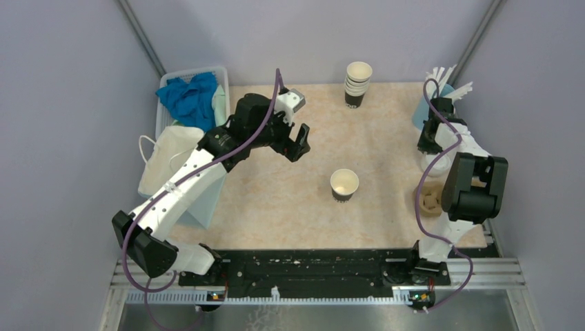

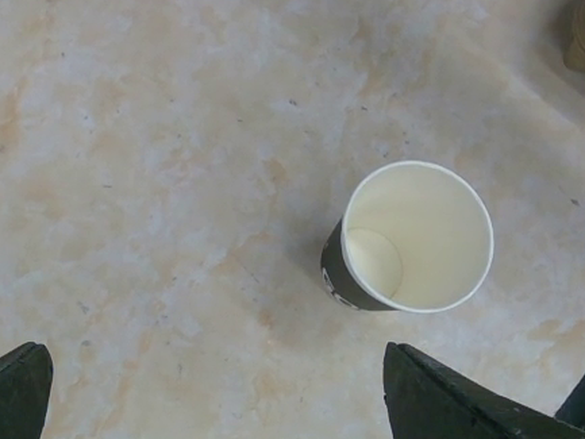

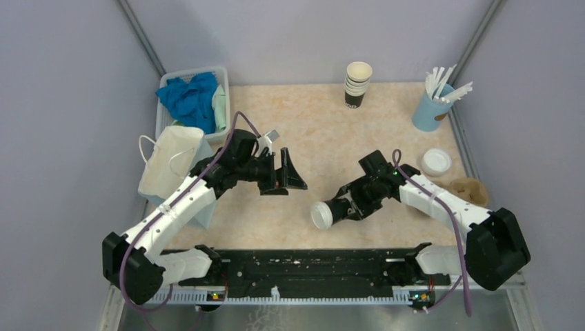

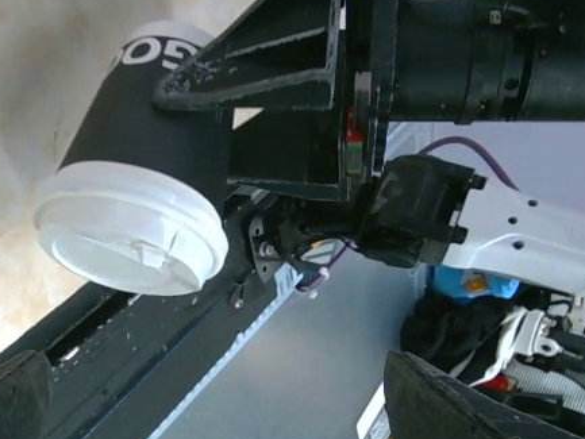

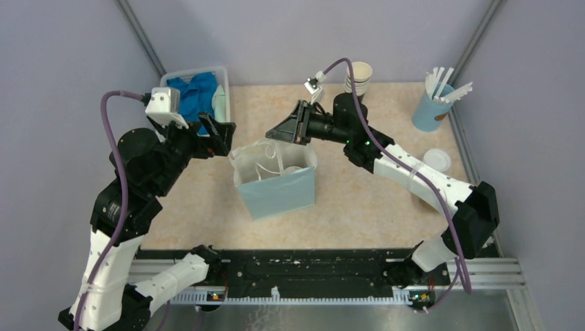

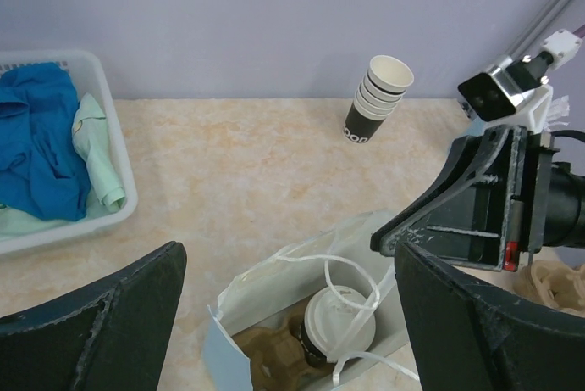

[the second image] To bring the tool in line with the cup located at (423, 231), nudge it right.
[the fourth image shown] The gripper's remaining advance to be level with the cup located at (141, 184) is 10.2 cm.
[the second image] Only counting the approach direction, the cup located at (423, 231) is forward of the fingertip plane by 20.0 cm.
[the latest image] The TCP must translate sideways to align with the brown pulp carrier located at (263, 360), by 3.8 cm to the left.
